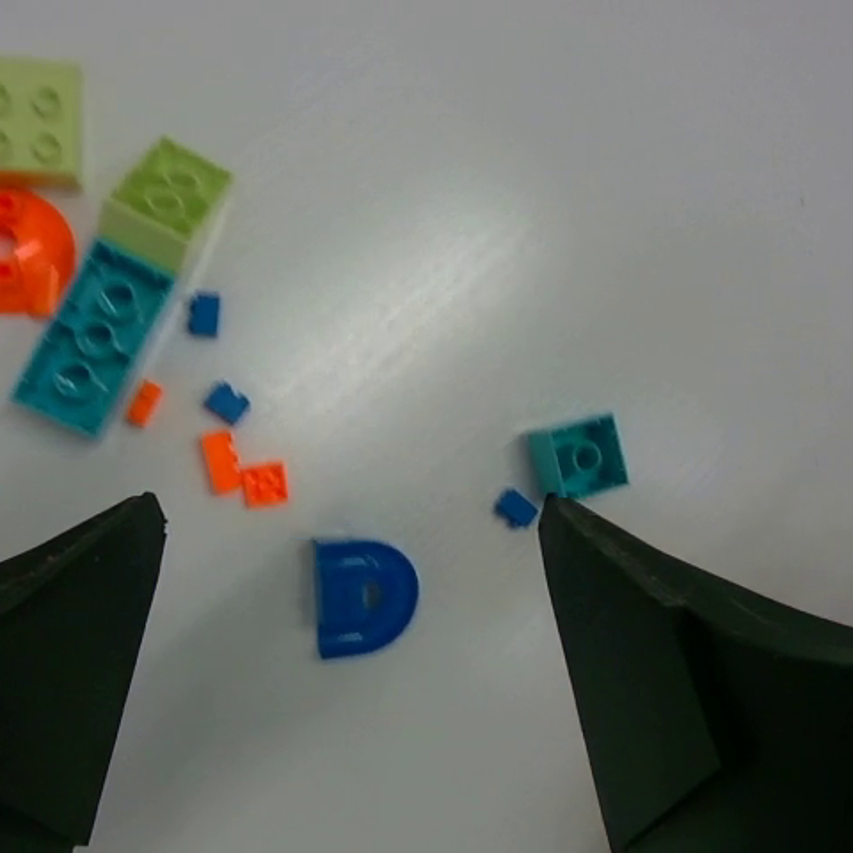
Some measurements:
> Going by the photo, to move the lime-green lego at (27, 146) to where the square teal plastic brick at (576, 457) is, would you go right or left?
Right.
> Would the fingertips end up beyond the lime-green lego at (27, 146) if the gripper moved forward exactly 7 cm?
No.
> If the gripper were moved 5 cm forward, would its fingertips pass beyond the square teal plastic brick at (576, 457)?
No.
